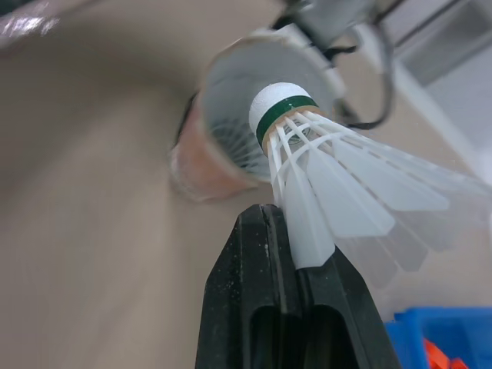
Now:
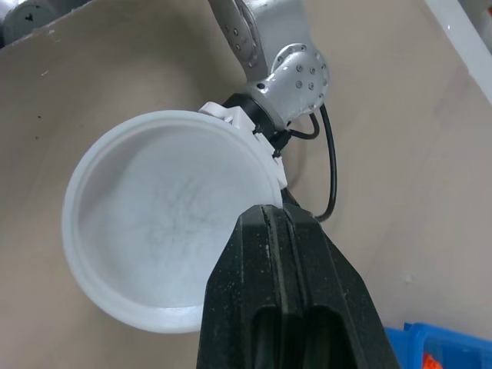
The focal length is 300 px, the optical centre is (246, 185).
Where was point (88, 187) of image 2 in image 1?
moved
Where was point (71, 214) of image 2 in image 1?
moved
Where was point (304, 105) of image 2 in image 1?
moved
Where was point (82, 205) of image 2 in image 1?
moved
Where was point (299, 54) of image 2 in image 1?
moved
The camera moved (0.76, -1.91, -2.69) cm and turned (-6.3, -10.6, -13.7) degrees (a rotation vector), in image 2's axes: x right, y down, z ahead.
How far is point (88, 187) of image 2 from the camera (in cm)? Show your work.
In image 1: it moved, so can't triangulate
Depth by eye ≈ 9.1 cm
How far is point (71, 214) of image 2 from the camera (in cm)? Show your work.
In image 1: it moved, so can't triangulate
Depth by eye ≈ 8.9 cm
